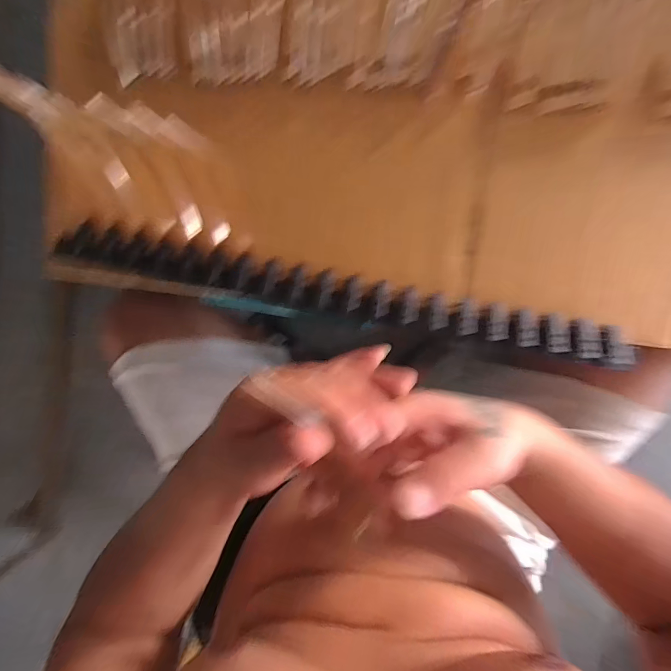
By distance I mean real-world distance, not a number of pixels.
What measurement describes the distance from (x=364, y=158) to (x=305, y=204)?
7.4cm

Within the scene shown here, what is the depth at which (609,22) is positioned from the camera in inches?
12.47

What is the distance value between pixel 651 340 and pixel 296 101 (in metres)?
0.417

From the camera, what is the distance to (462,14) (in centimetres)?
32.9

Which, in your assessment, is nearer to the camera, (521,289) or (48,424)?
(521,289)

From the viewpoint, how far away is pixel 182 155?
0.289 metres

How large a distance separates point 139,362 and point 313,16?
1.369 ft

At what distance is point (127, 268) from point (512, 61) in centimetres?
41.9

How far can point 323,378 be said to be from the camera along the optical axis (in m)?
0.206

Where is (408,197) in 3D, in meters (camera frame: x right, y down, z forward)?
(0.074, -0.141, 0.363)

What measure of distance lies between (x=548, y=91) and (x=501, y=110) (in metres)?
0.041

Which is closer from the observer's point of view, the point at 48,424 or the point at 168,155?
the point at 168,155

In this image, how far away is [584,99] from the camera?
0.324 metres

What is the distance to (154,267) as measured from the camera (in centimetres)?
36.3

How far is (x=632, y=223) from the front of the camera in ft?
1.104

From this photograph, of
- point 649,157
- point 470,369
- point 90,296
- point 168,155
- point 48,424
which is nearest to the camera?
point 168,155

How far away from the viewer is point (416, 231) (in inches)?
14.40

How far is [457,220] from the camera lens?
359 mm

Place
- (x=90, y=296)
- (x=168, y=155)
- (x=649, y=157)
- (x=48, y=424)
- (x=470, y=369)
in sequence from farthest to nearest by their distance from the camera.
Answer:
(x=48, y=424)
(x=90, y=296)
(x=470, y=369)
(x=649, y=157)
(x=168, y=155)

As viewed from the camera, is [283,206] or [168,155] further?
[283,206]

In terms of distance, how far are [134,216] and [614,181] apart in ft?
1.526

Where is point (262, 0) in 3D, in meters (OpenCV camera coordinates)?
(-0.069, -0.321, 0.340)

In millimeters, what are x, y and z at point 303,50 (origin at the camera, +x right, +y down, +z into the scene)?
(-30, -272, 340)
